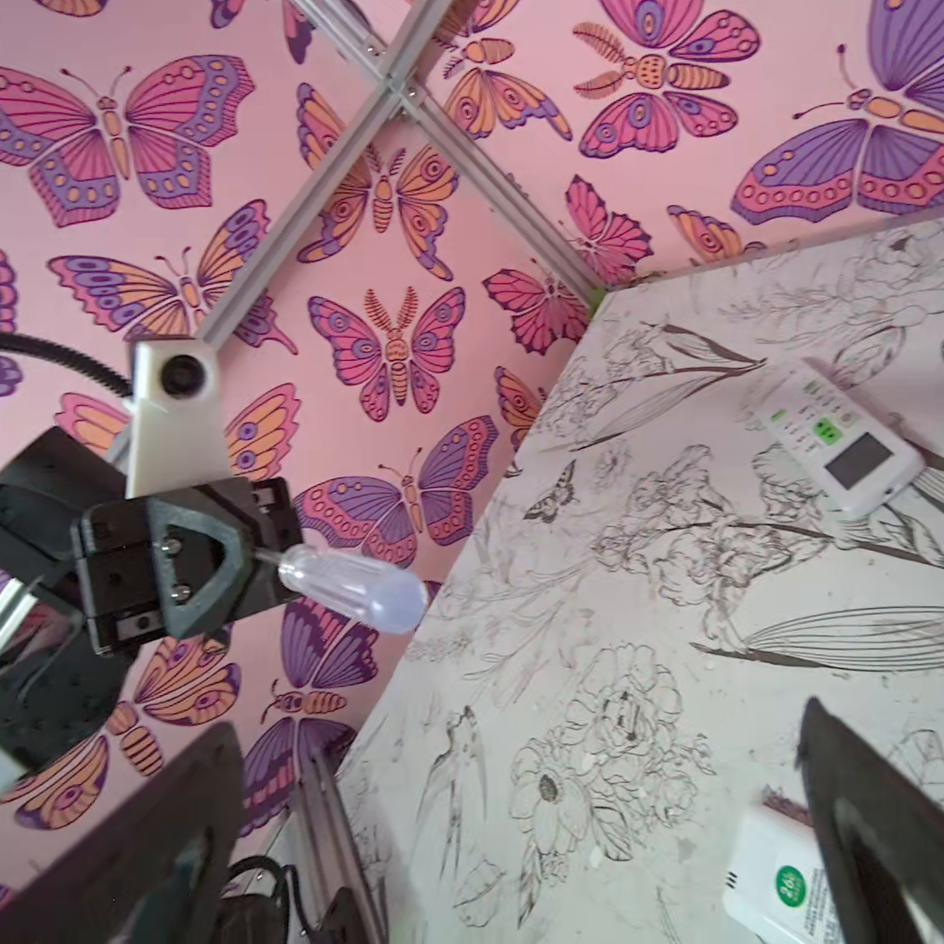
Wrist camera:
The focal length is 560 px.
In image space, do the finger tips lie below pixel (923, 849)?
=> no
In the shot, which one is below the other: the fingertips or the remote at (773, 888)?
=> the remote at (773, 888)
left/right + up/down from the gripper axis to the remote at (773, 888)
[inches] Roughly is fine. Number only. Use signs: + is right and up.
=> 5, -9
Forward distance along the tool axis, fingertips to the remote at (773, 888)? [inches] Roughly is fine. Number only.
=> 4
